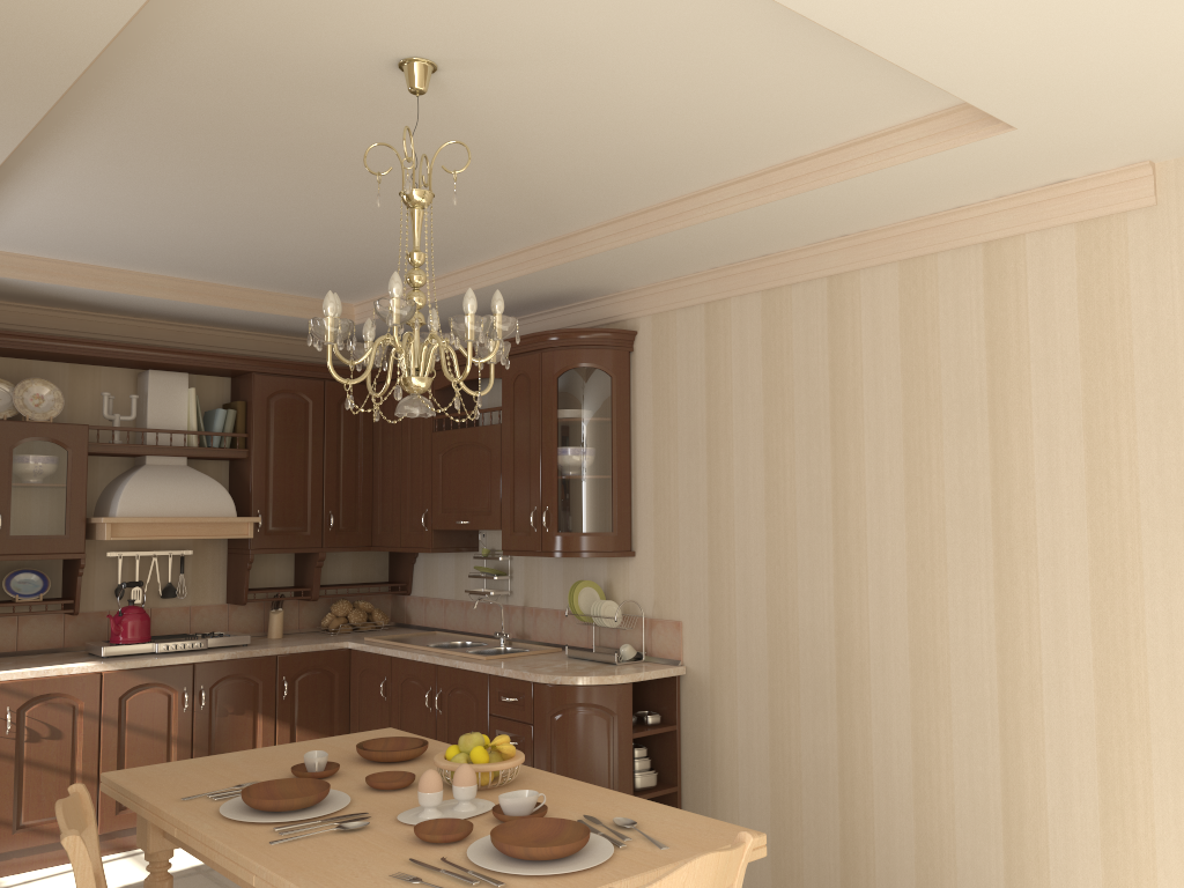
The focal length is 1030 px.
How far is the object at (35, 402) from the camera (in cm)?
477.3
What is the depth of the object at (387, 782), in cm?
261.5
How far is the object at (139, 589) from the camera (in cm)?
517.1
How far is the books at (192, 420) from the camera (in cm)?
529.9
